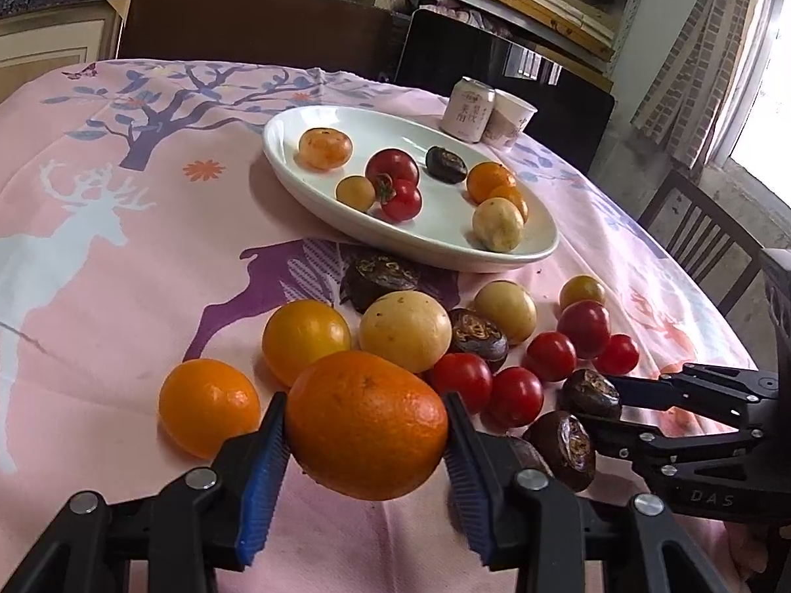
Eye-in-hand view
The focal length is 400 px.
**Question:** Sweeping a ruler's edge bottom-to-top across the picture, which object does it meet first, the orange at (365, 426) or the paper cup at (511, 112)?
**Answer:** The orange

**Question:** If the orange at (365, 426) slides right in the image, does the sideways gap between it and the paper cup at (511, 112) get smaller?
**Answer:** Yes

